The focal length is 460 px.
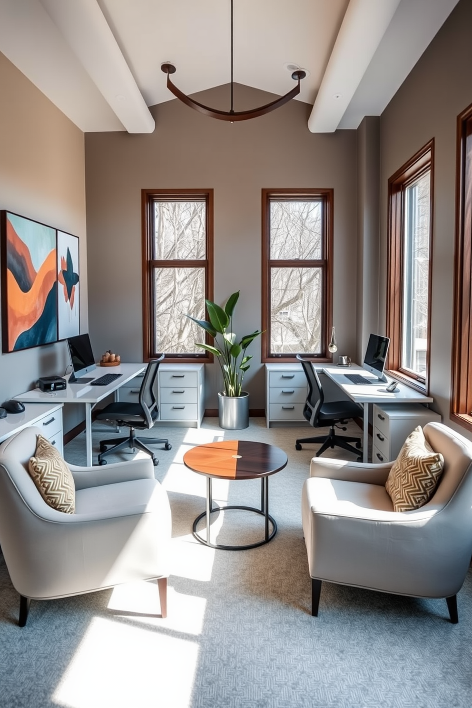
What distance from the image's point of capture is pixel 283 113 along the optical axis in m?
4.91

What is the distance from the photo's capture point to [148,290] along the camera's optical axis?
512cm

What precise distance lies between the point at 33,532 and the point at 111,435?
2.84 metres

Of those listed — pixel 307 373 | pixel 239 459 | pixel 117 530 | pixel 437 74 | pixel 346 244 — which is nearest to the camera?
pixel 117 530

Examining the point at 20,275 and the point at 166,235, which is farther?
the point at 166,235

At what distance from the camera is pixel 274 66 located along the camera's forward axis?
4.27m

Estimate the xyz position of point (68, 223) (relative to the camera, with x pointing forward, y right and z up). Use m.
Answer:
(4.48, -1.63, 1.27)

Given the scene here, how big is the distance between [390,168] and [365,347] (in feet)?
5.63

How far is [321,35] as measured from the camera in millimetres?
3564

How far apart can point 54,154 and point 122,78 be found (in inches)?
36.8

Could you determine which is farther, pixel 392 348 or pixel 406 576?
pixel 392 348

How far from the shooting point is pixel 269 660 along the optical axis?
1688mm

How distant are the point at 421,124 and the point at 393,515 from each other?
9.59 feet

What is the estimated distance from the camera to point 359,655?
67.3 inches

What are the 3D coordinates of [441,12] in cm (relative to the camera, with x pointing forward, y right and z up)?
(287, 128, 213)

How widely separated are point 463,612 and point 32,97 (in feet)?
14.4

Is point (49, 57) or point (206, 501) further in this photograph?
point (49, 57)

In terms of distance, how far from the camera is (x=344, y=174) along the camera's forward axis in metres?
4.95

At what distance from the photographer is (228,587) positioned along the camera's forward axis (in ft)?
7.02

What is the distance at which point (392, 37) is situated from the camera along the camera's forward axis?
3.24 metres

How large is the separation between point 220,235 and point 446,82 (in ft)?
8.56

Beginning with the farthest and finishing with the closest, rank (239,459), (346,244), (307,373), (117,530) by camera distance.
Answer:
(346,244), (307,373), (239,459), (117,530)

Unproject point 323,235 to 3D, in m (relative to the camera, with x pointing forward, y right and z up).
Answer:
(5.12, 0.98, 1.32)
